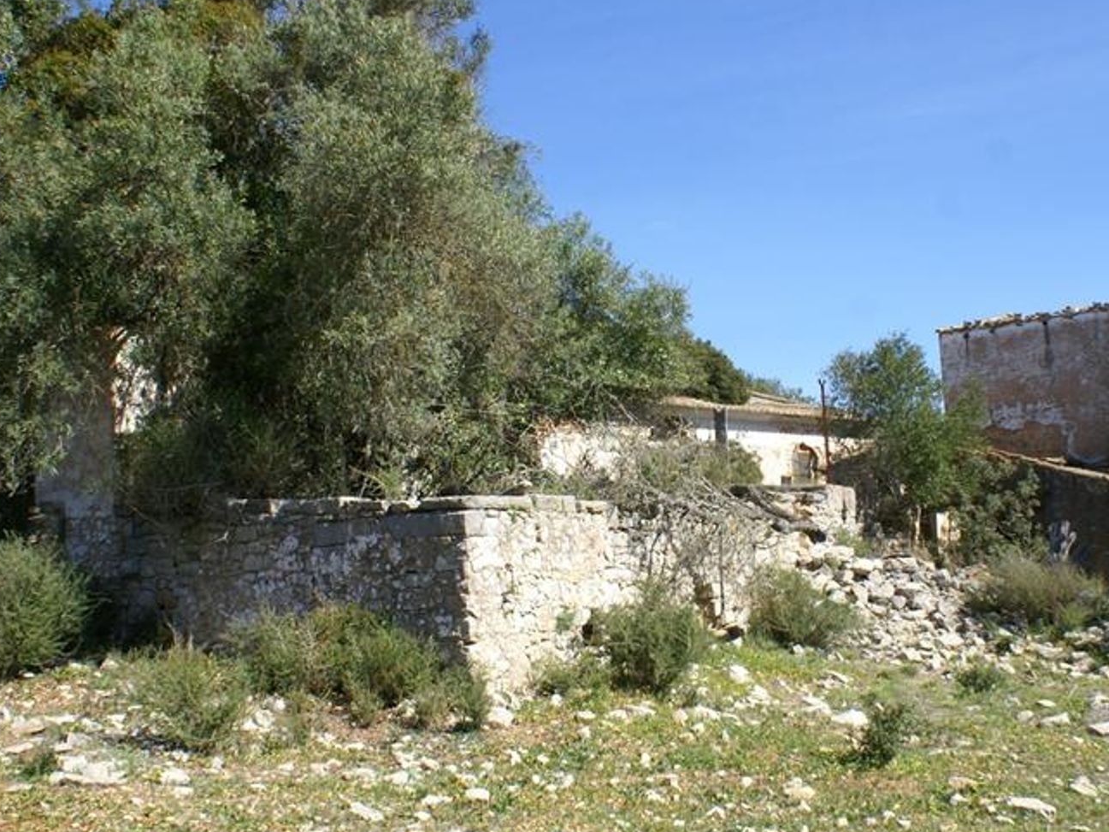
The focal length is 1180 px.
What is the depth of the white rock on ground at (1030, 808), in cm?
777.7
